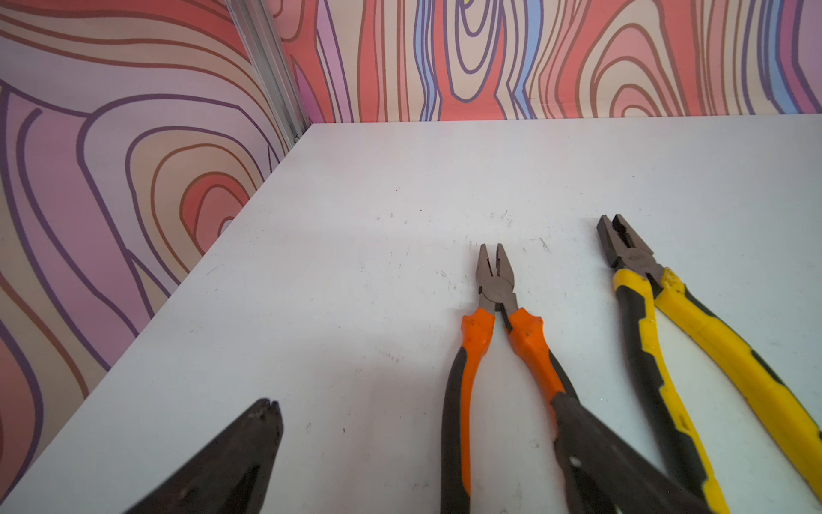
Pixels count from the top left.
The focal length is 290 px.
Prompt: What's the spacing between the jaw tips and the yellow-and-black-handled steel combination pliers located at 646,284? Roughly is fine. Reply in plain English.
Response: The yellow-and-black-handled steel combination pliers located at 646,284 lie roughly 176 mm from the fingertips.

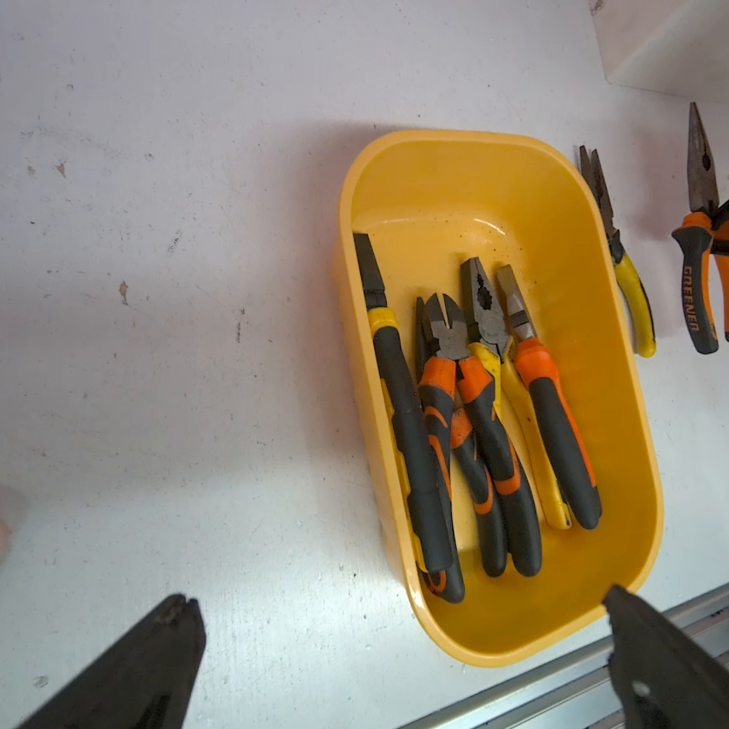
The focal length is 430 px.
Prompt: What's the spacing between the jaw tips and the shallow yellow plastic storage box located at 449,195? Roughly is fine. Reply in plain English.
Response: The shallow yellow plastic storage box lies roughly 238 mm from the fingertips.

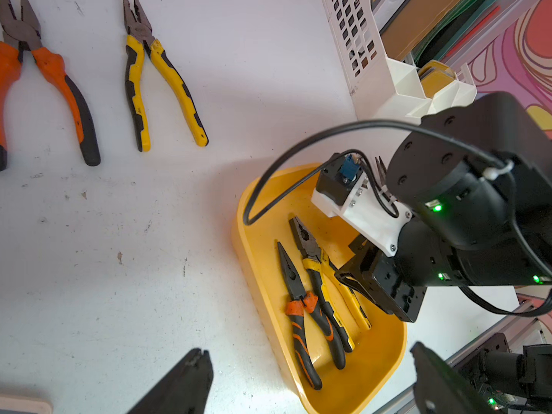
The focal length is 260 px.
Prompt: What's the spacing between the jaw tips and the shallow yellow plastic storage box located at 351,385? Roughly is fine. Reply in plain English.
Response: The shallow yellow plastic storage box lies roughly 234 mm from the fingertips.

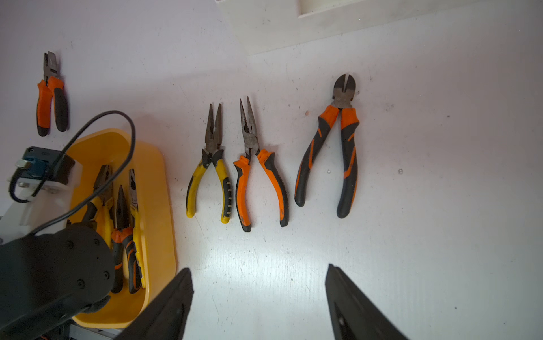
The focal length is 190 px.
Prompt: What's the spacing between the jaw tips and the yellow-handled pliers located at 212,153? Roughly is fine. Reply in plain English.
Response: The yellow-handled pliers located at 212,153 lie roughly 216 mm from the fingertips.

